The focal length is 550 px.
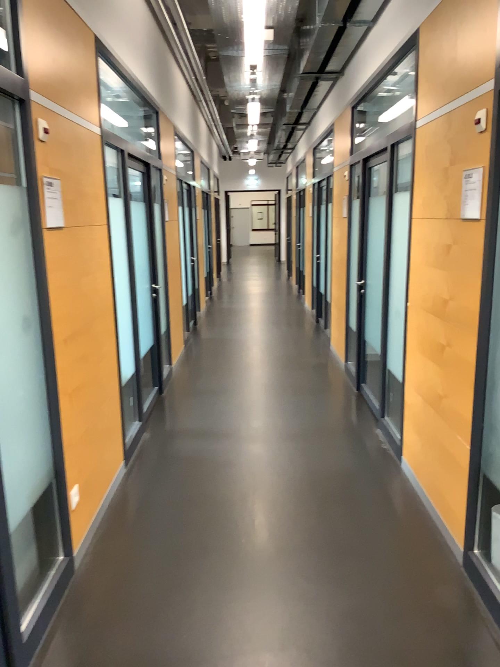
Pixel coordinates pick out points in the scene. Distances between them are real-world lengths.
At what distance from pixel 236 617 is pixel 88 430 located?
1.20 meters

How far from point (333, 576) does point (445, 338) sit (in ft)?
4.00

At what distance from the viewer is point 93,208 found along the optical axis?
3.00m

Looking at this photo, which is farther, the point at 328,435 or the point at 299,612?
the point at 328,435

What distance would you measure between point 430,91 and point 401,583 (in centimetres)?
237

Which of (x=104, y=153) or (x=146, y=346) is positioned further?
(x=146, y=346)

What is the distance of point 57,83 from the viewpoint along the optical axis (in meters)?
2.45

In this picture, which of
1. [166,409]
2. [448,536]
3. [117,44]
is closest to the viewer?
[448,536]

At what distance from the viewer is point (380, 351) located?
4.84 metres

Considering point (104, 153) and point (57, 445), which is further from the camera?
point (104, 153)

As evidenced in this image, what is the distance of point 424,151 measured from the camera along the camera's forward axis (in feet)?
9.14

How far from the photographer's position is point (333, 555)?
2.66 m

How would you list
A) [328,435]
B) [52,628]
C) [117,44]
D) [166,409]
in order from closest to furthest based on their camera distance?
[52,628]
[117,44]
[328,435]
[166,409]

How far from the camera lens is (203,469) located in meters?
3.59

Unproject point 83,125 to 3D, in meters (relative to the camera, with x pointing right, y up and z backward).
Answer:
(-0.86, 1.04, -2.86)

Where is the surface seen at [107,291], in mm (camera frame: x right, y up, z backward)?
(-834, 201, -3246)

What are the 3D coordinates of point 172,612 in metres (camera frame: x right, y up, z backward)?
(-0.32, -1.19, -2.30)

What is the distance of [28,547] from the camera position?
235 cm

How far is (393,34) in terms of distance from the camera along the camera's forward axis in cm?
358

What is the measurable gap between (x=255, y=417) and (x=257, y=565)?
76.0 inches

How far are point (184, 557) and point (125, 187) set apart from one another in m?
2.36

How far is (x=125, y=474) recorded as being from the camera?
3508mm

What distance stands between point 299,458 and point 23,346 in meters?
2.17
